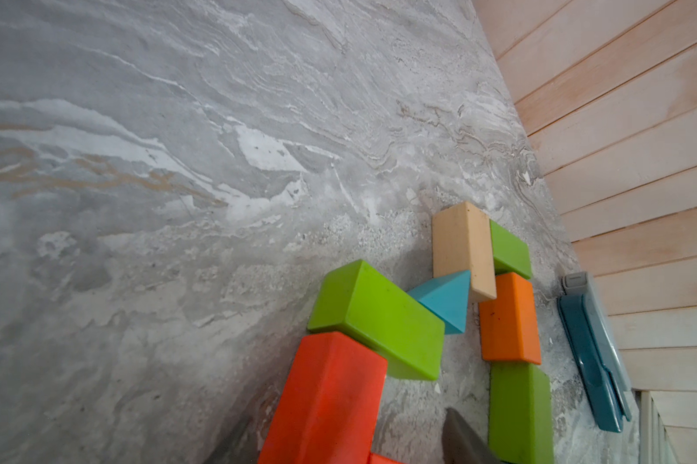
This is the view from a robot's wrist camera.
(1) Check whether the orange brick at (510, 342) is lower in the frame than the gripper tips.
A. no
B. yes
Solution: A. no
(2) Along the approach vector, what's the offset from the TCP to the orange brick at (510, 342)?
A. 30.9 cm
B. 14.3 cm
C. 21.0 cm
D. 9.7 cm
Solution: D. 9.7 cm
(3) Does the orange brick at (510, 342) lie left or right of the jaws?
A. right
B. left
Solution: A. right
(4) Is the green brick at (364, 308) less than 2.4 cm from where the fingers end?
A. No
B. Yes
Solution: A. No
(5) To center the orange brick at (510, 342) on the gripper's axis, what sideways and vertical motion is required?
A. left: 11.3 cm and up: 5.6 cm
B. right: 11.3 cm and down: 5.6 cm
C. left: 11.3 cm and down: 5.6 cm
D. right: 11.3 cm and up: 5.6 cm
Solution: B. right: 11.3 cm and down: 5.6 cm
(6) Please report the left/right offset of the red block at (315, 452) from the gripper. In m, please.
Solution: left: 0.011 m
